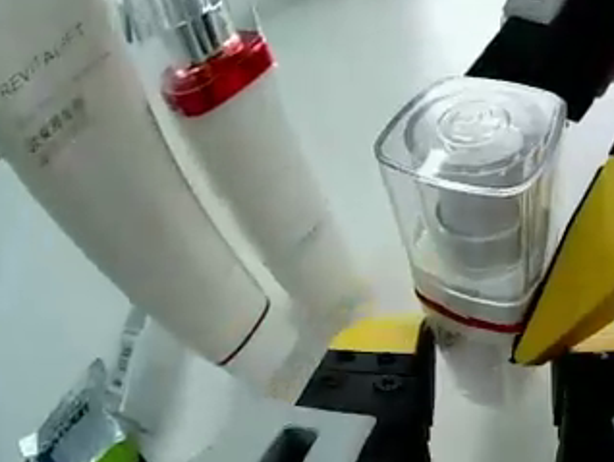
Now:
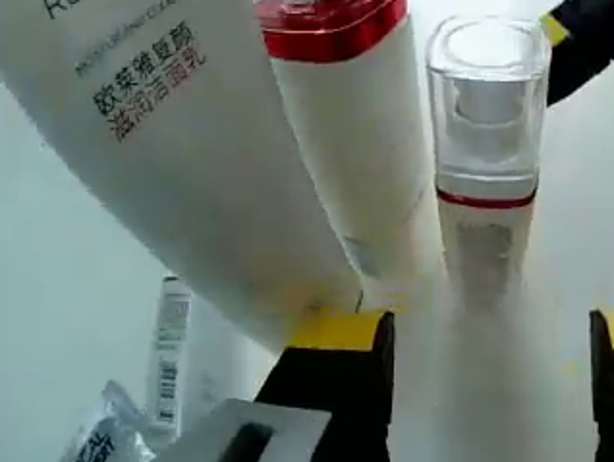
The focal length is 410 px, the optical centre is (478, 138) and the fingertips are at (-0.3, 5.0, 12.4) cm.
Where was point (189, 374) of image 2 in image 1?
[139, 354]
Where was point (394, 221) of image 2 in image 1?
[291, 239]
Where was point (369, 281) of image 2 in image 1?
[277, 294]
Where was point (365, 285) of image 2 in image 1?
[272, 297]
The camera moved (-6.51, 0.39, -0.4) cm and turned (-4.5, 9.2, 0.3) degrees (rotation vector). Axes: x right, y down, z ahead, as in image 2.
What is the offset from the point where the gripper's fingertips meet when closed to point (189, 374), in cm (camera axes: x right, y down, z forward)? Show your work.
In image 1: (139, 354)
Lens distortion: too large to triangulate
Depth by eye ≈ 11.0 cm
Right of the camera ≈ -11.3 cm
Down from the camera ≈ 9.2 cm
From the fingertips = (right, down, depth) - fingertips = (-11.3, 9.2, 11.0) - (-0.3, 5.0, 12.4) = (-11.0, 4.2, -1.4) cm
Between the fingers? no
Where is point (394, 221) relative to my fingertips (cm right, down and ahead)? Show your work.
In image 1: (291, 239)
Lens distortion: too large to triangulate
Depth by eye ≈ 13.6 cm
Right of the camera = (x - centre x) * depth / focal length = (394 - 478) * 13.6 / 410 = -2.8 cm
Down from the camera = (y - centre y) * depth / focal length = (221 - 138) * 13.6 / 410 = 2.8 cm
From the fingertips = (right, down, depth) - fingertips = (-2.8, 2.8, 13.6) - (-0.3, 5.0, 12.4) = (-2.5, -2.2, 1.2) cm
Between the fingers? no
